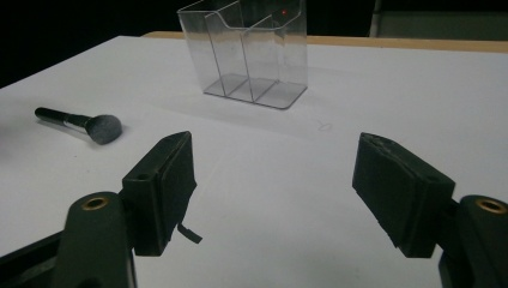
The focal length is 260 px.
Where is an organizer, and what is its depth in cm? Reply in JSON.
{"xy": [246, 34], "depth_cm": 24.4}
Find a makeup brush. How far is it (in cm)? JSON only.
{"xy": [101, 126], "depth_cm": 27.9}
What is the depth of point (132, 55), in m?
0.507
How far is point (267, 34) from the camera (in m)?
0.232
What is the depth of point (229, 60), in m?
0.277
